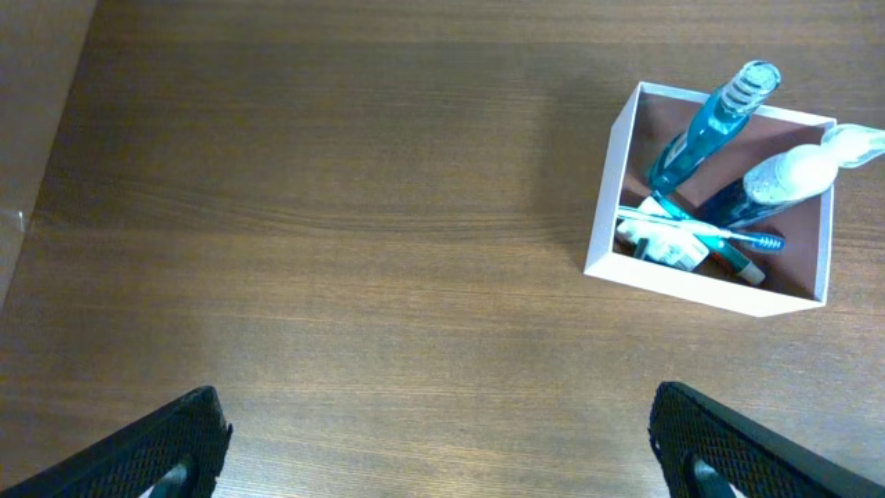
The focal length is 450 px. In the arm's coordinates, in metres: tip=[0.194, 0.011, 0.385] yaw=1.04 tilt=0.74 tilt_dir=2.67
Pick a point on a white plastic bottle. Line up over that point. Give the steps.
White plastic bottle: pixel (794, 174)
Spot straight below the gripper: (462, 387)
Error right in the image ≈ 0.293 m
Error up in the image ≈ 0.182 m
Image right, in the arm's axes = (cos(yaw), sin(yaw)) = (cos(1.04), sin(1.04)) = (0.506, 0.862)
Image up, in the arm's axes = (-sin(yaw), cos(yaw)) = (-0.862, 0.506)
Move = error right × image right + error up × image up = 0.293 × (0.506, 0.862) + 0.182 × (-0.862, 0.506) = (-0.009, 0.345) m
New position = tip + move = (0.194, 0.011) + (-0.009, 0.345) = (0.185, 0.356) m
Distance to move = √((-0.009)² + 0.345²) = 0.345 m
Already lined up (within 0.02 m)? 0.345 ≥ 0.02, so no
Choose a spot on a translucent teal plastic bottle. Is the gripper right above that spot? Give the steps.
Translucent teal plastic bottle: pixel (721, 119)
Spot straight below the gripper: (462, 387)
Error right in the image ≈ 0.233 m
Error up in the image ≈ 0.231 m
Image right, in the arm's axes = (cos(yaw), sin(yaw)) = (cos(1.04), sin(1.04)) = (0.506, 0.862)
Image up, in the arm's axes = (-sin(yaw), cos(yaw)) = (-0.862, 0.506)
Move = error right × image right + error up × image up = 0.233 × (0.506, 0.862) + 0.231 × (-0.862, 0.506) = (-0.081, 0.318) m
New position = tip + move = (0.194, 0.011) + (-0.081, 0.318) = (0.113, 0.329) m
Distance to move = √((-0.081)² + 0.318²) = 0.328 m
Lined up (within 0.02 m)? 0.328 ≥ 0.02, so no
